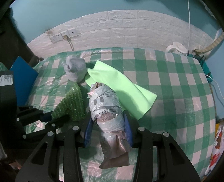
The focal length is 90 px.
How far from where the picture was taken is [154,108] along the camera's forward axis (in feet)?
0.52

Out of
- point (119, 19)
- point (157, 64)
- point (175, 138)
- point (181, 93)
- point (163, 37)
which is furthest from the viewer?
point (163, 37)

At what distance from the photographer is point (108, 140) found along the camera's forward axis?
84 millimetres

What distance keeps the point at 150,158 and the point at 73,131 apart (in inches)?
2.72

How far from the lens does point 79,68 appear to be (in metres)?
0.19

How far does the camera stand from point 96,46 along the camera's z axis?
70.8 centimetres

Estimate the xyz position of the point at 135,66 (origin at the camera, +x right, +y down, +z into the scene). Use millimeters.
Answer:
(68, -60, 200)

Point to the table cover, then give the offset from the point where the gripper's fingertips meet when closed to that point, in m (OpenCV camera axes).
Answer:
(175, 89), offset (0.158, -0.039, 0.032)

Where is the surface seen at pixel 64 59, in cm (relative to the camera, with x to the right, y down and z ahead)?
(-14.4, -10.3, 24.6)

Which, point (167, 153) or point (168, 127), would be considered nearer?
point (167, 153)

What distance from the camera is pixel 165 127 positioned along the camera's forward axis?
0.441 ft

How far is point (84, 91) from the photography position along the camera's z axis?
200 millimetres

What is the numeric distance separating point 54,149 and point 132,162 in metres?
0.14

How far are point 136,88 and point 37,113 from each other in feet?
0.69

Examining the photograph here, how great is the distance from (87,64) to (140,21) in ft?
1.74

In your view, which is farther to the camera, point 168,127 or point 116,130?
point 168,127

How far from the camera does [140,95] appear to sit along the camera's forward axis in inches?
6.48

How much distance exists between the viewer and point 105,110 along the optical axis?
0.299 feet
